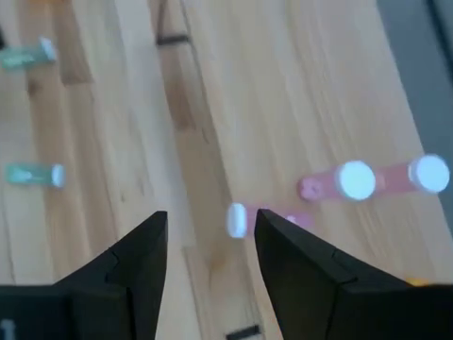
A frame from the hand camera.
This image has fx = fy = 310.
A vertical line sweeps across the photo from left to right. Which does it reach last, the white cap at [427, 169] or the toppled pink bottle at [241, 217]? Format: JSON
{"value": "the white cap"}
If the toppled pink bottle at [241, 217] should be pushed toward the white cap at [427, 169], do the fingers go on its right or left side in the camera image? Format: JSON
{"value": "left"}
